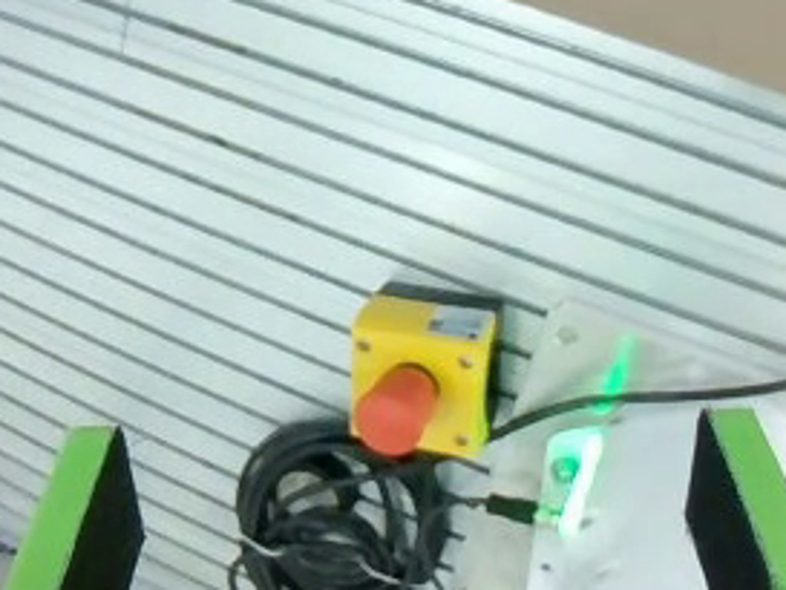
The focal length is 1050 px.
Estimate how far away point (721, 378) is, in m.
0.556
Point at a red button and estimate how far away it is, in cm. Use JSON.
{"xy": [393, 413], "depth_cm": 52.0}
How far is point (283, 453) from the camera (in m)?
0.645
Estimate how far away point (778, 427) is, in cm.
52.9
